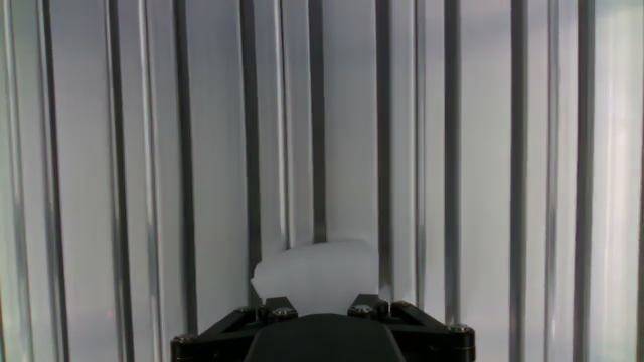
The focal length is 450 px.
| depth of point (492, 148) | 267 millimetres. |
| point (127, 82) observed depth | 269 millimetres. |
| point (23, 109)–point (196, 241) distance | 130 millimetres. |
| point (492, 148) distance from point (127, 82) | 218 millimetres. |
